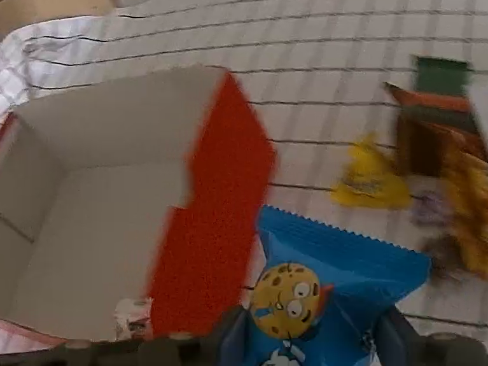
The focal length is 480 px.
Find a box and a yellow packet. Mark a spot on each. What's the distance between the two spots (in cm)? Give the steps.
Box: at (124, 189), depth ~ 44.7 cm
Yellow packet: at (368, 183), depth ~ 34.6 cm
Offset in the image plane ~ 22.9 cm
Depth offset = 44.7 - 34.6 = 10.1 cm
Total distance = sqrt(offset in the image plane**2 + depth offset**2) = sqrt(22.9**2 + 10.1**2) = 25.0 cm
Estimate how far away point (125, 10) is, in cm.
67.4
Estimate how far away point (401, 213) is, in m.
0.350
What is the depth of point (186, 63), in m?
0.539
